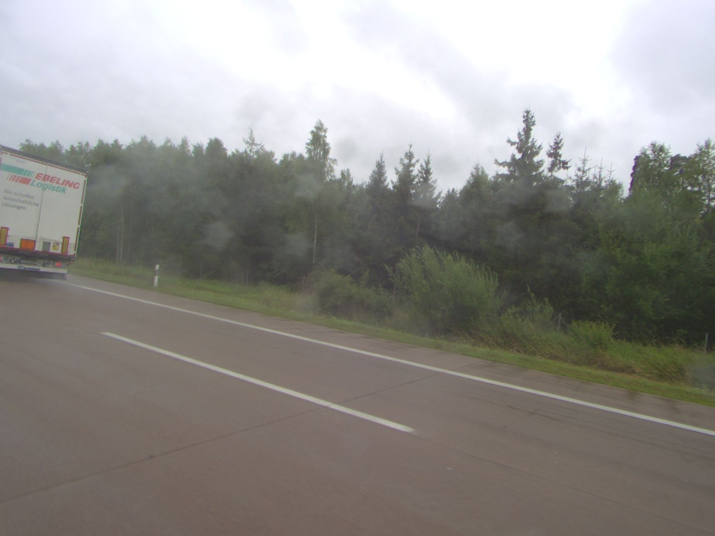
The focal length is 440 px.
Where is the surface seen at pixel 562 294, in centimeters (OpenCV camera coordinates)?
(1071, 134, 2274)

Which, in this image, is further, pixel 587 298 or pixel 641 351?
pixel 587 298

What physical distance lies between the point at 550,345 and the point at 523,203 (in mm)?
10482

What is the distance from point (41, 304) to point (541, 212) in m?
21.4

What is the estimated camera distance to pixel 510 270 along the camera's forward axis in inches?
885

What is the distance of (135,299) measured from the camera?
46.8ft

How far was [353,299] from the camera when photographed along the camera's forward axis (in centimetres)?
2144

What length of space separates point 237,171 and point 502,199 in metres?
22.3

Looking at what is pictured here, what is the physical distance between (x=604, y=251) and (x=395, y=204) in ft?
39.8

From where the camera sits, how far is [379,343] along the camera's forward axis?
36.8ft

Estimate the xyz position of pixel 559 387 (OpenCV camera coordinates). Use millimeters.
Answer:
(4003, 2285, 8585)

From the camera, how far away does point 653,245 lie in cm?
1918

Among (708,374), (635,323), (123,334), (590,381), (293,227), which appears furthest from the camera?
(293,227)

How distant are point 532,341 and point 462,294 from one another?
13.0ft

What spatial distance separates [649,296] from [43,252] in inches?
924

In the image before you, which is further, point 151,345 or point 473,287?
point 473,287

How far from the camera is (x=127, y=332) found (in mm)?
8136

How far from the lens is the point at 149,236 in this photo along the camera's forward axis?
144 ft

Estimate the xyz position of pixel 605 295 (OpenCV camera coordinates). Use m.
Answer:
(12.23, 1.29, 21.37)

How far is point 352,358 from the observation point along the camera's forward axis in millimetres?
8601

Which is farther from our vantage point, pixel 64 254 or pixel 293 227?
pixel 293 227

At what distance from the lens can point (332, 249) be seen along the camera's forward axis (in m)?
35.9

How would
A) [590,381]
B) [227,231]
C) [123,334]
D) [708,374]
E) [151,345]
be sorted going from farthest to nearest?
[227,231] > [708,374] > [590,381] > [123,334] > [151,345]
